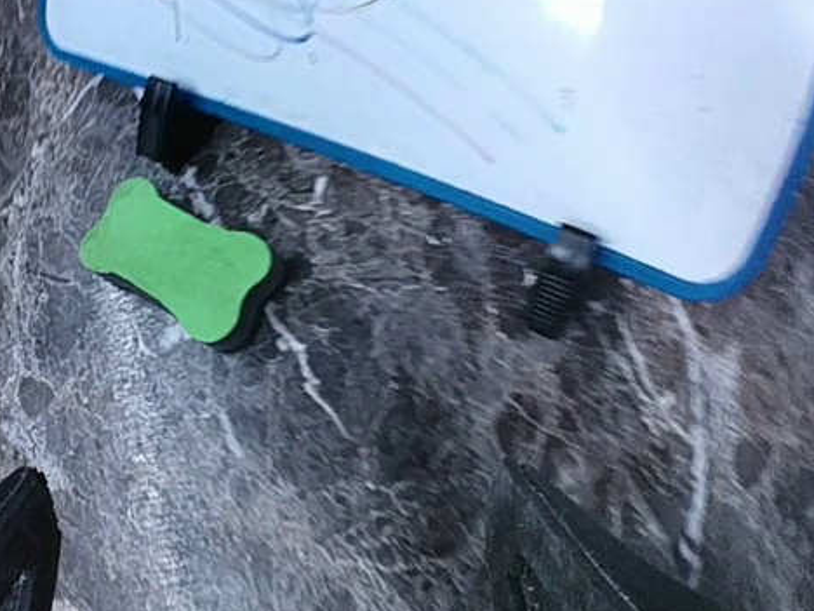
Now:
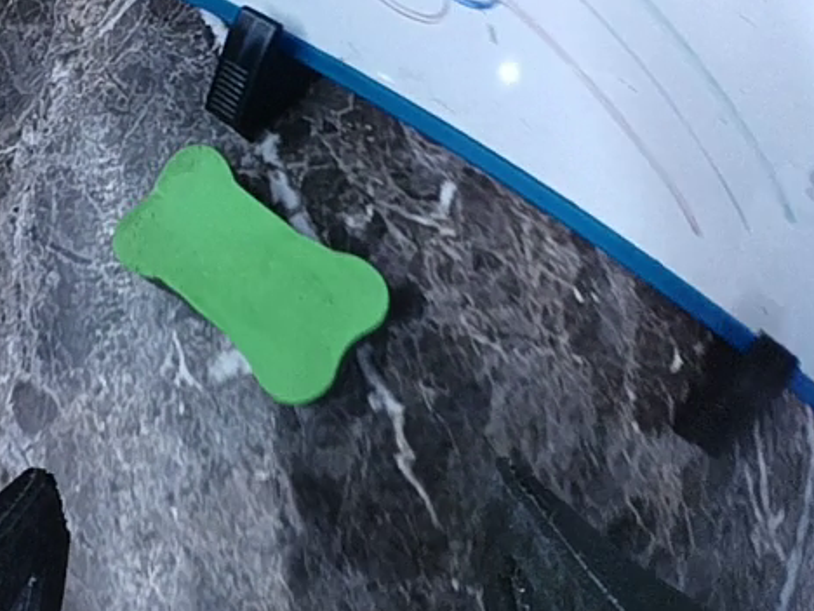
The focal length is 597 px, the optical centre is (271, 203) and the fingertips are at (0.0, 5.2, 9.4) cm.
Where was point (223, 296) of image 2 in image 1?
[156, 275]
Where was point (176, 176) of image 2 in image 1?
[120, 201]
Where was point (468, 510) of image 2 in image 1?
[368, 420]
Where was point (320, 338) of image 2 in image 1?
[225, 292]
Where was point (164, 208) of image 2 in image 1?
[112, 224]
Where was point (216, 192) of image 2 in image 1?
[146, 206]
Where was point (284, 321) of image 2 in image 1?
[199, 284]
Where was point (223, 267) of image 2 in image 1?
[154, 255]
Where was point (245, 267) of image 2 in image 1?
[169, 252]
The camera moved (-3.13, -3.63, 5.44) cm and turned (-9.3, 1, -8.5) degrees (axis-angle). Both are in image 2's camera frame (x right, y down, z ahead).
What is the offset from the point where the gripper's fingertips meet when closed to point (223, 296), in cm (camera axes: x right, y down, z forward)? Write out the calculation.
Match in image 1: (156, 275)
Lens distortion: small
Without the rotation = (156, 275) rotated by (9.3, -1, 8.5) degrees = (143, 160)
Disparity in y = 160 - 296 = -136 px
Pixels from centre = 160 - 203 = -43 px
Depth = (focal length * move down - pixels from centre * move ahead) / disparity = (597 * (-3.63) - (-43) * 5.44) / (-136) = (-2167.11 - (-233.92)) / (-136) = -1933.19 / (-136) = 14.2 cm
Right of the camera = (x - centre x) * depth / focal length = (223 - 271) * 14.2 / 597 = -1.1 cm
Down from the camera = (y - centre y) * depth / focal length = (296 - 203) * 14.2 / 597 = 2.2 cm
Offset = (right, down, depth) - fingertips = (-1.1, 2.2, 14.2) - (0.0, 5.2, 9.4) = (-1.1, -3.0, 4.8) cm
Between the fingers? no
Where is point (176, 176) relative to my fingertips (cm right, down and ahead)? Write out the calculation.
Match in image 1: (120, 201)
Lens distortion: small
Without the rotation = (120, 201) rotated by (9.3, -1, 8.5) degrees = (115, 80)
Disparity in y = 80 - 176 = -96 px
Pixels from centre = 80 - 203 = -123 px
Depth = (focal length * move down - pixels from centre * move ahead) / disparity = (597 * (-3.63) - (-123) * 5.44) / (-96) = (-2167.11 - (-669.12)) / (-96) = -1497.99 / (-96) = 15.6 cm
Right of the camera = (x - centre x) * depth / focal length = (176 - 271) * 15.6 / 597 = -2.5 cm
Down from the camera = (y - centre y) * depth / focal length = (176 - 203) * 15.6 / 597 = -0.7 cm
Offset = (right, down, depth) - fingertips = (-2.5, -0.7, 15.6) - (0.0, 5.2, 9.4) = (-2.5, -5.9, 6.2) cm
Between the fingers? no
